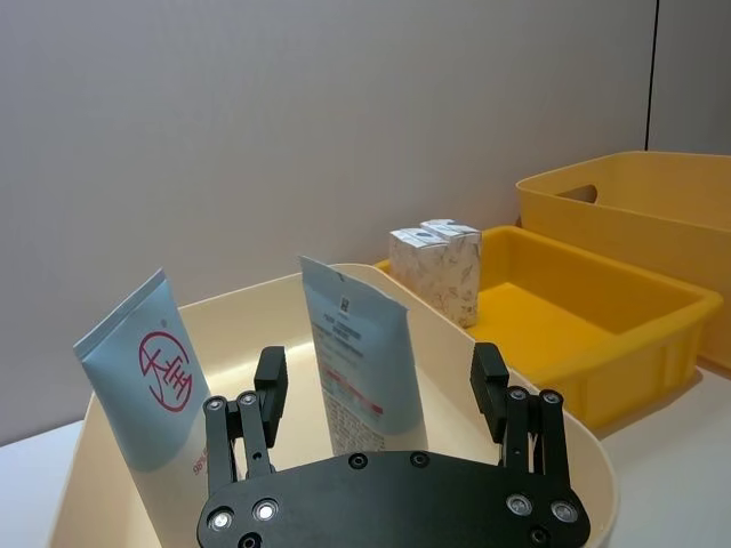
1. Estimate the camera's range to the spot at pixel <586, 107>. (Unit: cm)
approx. 52.3 centimeters
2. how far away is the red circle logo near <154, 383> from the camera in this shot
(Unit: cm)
approx. 19.2 centimeters
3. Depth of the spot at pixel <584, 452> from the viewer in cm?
approx. 21.1 centimeters
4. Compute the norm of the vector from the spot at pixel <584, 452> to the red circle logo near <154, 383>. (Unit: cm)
approx. 19.9 centimeters
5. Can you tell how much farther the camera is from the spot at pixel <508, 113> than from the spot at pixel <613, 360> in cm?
approx. 21.5 centimeters
